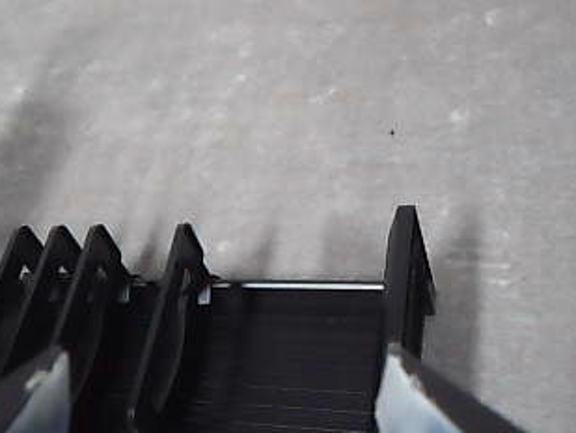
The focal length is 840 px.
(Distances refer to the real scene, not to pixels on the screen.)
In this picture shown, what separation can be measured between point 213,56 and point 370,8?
113mm

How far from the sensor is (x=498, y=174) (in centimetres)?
47.0

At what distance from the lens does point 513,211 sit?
454 millimetres

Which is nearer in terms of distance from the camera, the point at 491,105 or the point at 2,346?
the point at 2,346

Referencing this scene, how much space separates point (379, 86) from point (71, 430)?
278 millimetres

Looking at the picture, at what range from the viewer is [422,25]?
0.554m

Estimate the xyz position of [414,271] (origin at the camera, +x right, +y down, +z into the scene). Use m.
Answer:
(0.058, 0.025, 0.389)

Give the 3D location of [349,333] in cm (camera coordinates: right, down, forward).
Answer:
(3.1, 5.9, 42.9)

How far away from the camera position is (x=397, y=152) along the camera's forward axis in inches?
19.60

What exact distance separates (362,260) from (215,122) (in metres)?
0.152

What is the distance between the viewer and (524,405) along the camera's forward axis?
39.2 centimetres

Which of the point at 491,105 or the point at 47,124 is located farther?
the point at 47,124

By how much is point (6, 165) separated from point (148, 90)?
4.41 inches

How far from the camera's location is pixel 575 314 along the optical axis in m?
0.412

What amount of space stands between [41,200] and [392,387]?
458mm

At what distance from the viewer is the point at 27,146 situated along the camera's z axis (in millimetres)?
581

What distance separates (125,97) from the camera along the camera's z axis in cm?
58.6

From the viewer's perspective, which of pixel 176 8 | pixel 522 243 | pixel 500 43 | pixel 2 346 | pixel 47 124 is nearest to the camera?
pixel 2 346

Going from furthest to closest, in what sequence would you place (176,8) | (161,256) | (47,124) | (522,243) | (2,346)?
(176,8)
(47,124)
(161,256)
(522,243)
(2,346)

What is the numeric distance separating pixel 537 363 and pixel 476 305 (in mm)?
41

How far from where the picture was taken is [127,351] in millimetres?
439

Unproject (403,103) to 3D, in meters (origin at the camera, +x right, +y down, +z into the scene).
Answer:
(0.070, -0.069, 0.518)

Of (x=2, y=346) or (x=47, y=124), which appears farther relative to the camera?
(x=47, y=124)
